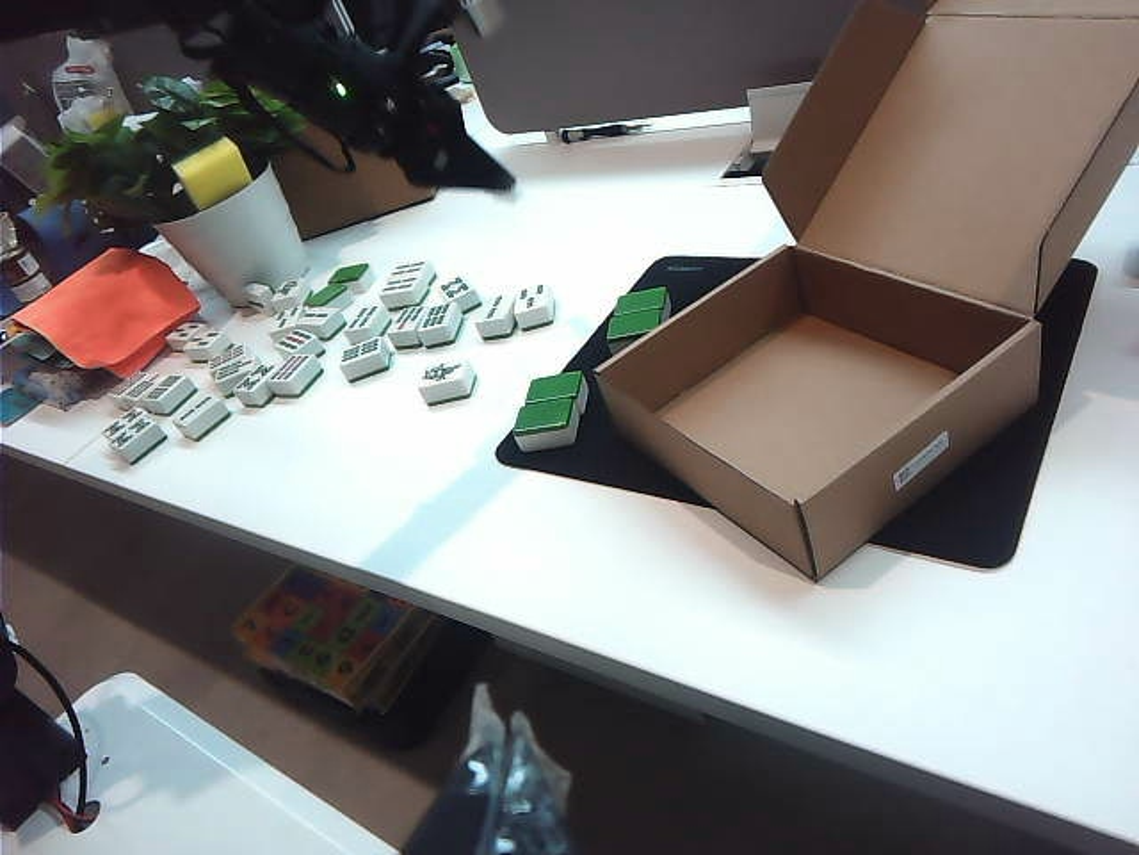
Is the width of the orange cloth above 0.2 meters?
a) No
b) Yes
a) No
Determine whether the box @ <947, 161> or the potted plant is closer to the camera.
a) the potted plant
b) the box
b) the box
